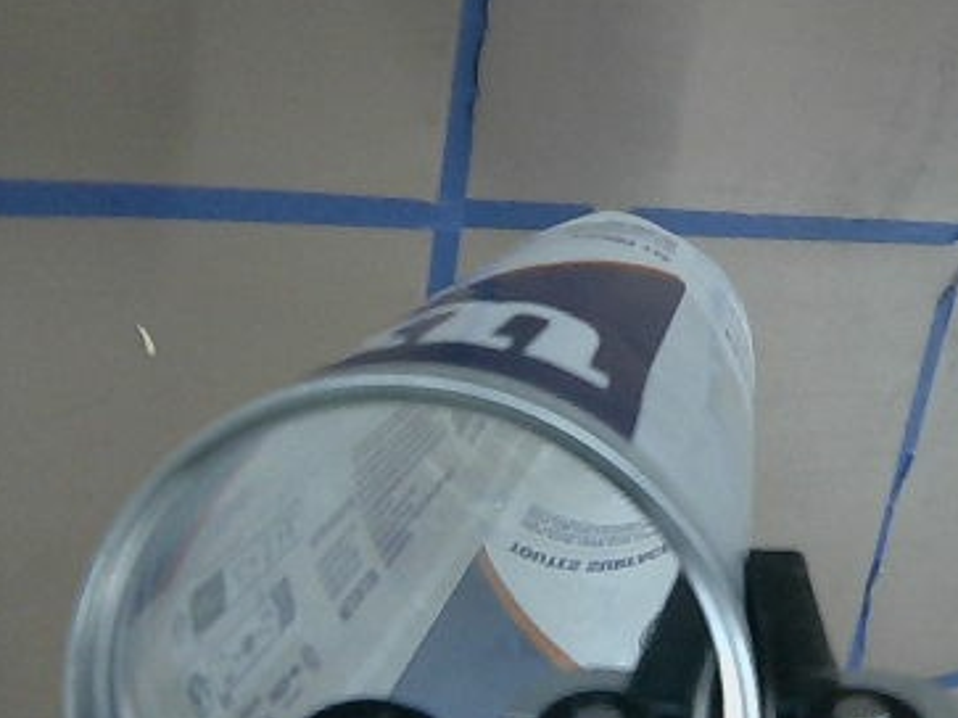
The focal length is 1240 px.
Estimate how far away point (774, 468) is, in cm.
51.9
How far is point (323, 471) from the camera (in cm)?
20.6
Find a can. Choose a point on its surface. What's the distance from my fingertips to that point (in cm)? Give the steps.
Where the fingertips would meet: at (730, 620), depth ≈ 15.9 cm
Can: at (452, 523), depth ≈ 22.1 cm
Forward = object depth - fingertip depth = 22.1 - 15.9 = 6.2 cm
Right of the fingertips ≈ -4.5 cm
Down from the fingertips ≈ -0.2 cm
Total distance = √(forward² + right² + down²) = √(6.2² + (-4.5)² + (-0.2)²) = 7.7 cm
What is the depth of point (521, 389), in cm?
14.9
